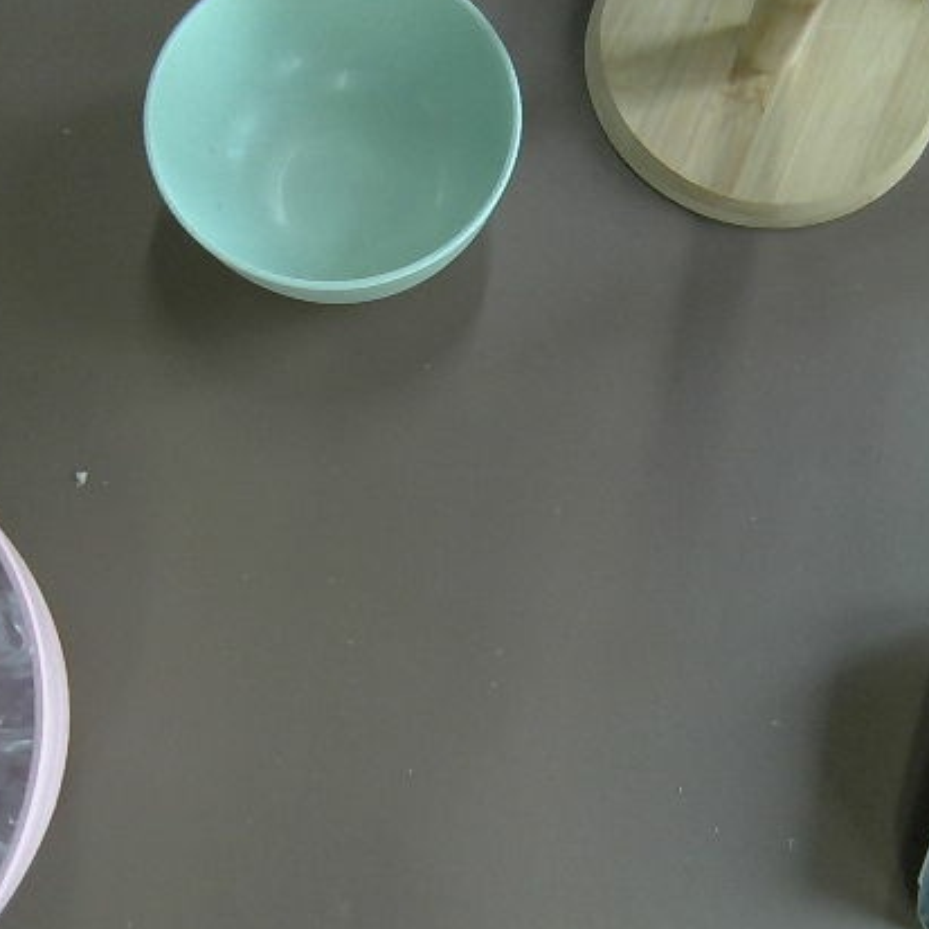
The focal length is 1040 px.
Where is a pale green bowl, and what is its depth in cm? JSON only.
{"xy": [331, 118], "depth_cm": 41.7}
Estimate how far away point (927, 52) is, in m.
0.43
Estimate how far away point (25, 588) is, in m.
0.31
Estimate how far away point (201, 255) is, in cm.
42.0
